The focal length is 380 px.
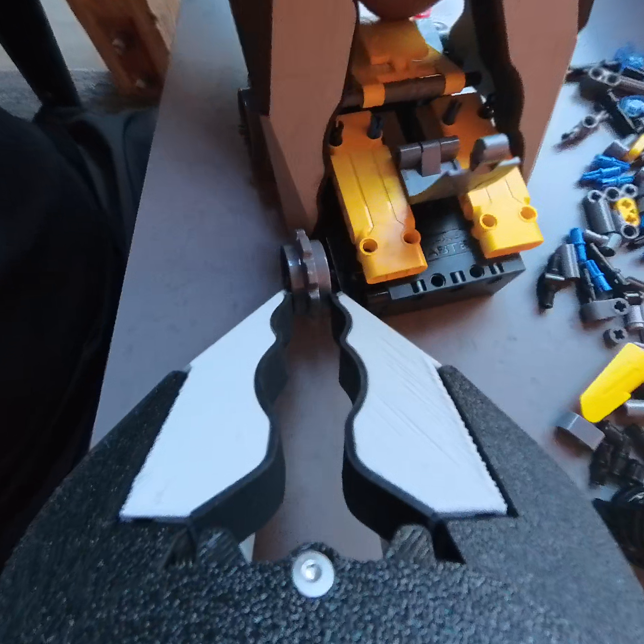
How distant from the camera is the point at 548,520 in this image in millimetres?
62

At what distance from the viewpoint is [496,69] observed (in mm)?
139

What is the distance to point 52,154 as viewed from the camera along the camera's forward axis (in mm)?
263

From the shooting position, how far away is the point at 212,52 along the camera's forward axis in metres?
0.215

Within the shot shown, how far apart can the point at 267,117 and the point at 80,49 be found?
4.658 feet

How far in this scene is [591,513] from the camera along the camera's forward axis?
6.3 centimetres

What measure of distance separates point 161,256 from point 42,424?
5.65 inches

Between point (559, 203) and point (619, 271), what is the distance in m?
0.042

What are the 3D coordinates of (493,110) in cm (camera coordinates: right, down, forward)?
(6.9, -8.5, 15.6)

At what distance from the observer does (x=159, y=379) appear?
16.6 centimetres

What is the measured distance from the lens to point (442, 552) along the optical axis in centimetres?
6.1

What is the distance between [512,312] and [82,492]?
0.553 feet

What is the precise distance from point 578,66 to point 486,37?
10.6 centimetres

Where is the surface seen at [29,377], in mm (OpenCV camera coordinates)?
(-175, 34, 221)

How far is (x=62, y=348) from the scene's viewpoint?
239 millimetres

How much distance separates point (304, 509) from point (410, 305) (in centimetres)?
9.4

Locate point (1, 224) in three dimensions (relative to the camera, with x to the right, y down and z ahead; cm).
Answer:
(-17.8, -5.4, 20.7)

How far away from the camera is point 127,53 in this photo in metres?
0.935
